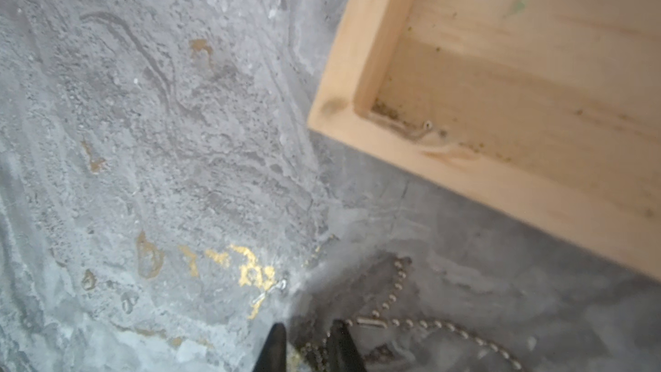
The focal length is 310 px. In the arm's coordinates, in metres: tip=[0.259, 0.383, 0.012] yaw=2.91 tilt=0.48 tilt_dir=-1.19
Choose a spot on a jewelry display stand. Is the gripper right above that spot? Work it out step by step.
Jewelry display stand: pixel (363, 38)
Where the gripper would land: (315, 333)
Error right in the image ~ 0.018 m
Error up in the image ~ 0.075 m
Image right, in the arm's axes = (cos(yaw), sin(yaw)) = (cos(2.91), sin(2.91)) = (-0.973, 0.230)
Image up, in the arm's axes = (-sin(yaw), cos(yaw)) = (-0.230, -0.973)
Move = error right * image right + error up * image up = 0.018 * (-0.973, 0.230) + 0.075 * (-0.230, -0.973) = (-0.035, -0.069) m
New position = tip + move = (0.259, 0.383) + (-0.035, -0.069) = (0.224, 0.314) m
Length of the move = sqrt((-0.035)**2 + (-0.069)**2) = 0.077 m
Lined up (within 0.02 m)? 0.077 >= 0.02, so no
